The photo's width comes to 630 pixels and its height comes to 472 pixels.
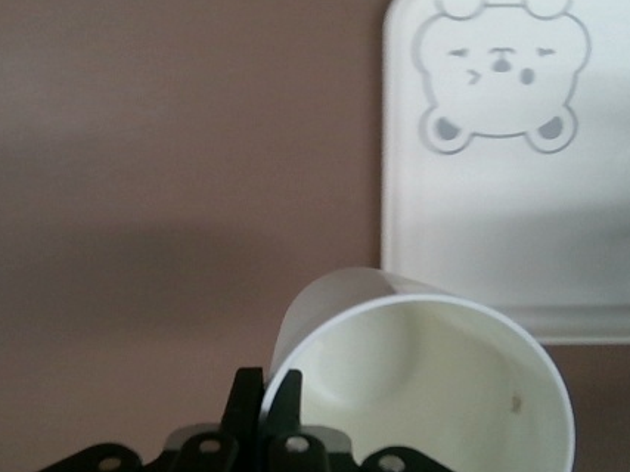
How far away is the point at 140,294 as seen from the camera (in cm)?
36.4

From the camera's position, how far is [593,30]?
0.329m

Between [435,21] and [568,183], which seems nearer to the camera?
[435,21]

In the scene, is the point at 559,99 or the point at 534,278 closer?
the point at 559,99

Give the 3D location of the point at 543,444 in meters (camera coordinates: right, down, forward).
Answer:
(0.063, 0.057, 0.161)

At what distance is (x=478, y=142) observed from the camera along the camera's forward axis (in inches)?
13.49

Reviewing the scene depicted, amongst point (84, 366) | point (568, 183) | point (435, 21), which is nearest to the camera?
point (435, 21)

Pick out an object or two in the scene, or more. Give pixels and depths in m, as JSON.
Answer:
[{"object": "white cup", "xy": [431, 398], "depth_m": 0.214}]

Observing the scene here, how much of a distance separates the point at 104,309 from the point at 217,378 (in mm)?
86

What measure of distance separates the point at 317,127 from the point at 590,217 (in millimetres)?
176

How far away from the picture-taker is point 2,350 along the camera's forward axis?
0.373 m

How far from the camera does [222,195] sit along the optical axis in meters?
0.351

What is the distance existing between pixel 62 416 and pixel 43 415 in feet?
0.043

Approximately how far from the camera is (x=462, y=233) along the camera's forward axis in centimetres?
35.4

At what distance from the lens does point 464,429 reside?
0.647ft

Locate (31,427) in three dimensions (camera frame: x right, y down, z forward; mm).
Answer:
(-190, 128, 384)

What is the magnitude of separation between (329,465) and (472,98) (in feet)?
0.891

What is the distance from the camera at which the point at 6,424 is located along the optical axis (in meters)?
0.383
